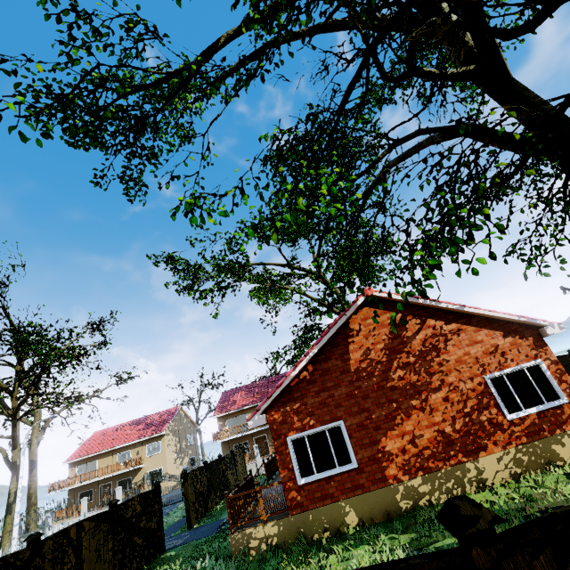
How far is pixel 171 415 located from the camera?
40.2m

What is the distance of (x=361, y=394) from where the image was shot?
9953 mm

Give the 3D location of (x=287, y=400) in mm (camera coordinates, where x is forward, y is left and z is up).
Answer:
(10195, -80, -4126)

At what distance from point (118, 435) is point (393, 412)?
141 feet

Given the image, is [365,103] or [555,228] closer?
[555,228]

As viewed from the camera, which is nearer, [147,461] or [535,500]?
[535,500]

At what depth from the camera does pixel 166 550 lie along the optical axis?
39.7 ft

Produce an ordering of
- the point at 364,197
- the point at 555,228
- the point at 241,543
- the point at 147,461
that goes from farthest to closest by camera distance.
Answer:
the point at 147,461, the point at 364,197, the point at 241,543, the point at 555,228

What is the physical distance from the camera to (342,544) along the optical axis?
7828 millimetres

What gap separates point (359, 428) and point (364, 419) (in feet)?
1.11

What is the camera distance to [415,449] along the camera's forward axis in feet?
29.9

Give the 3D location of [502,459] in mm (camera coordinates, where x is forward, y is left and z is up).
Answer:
(8727, -6668, -5331)

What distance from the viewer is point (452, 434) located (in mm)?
9148

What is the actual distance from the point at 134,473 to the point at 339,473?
3775 cm

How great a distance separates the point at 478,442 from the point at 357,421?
3716mm

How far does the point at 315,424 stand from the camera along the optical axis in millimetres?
9773

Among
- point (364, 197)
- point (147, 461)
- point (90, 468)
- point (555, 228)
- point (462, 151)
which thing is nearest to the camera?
point (462, 151)

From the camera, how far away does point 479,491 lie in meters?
8.49

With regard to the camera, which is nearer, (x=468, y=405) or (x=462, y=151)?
(x=462, y=151)

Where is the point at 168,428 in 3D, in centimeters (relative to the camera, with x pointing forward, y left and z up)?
(3834, 1564, -1935)

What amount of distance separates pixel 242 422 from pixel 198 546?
32489mm

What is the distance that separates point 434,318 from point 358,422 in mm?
4712

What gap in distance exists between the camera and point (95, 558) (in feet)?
29.5
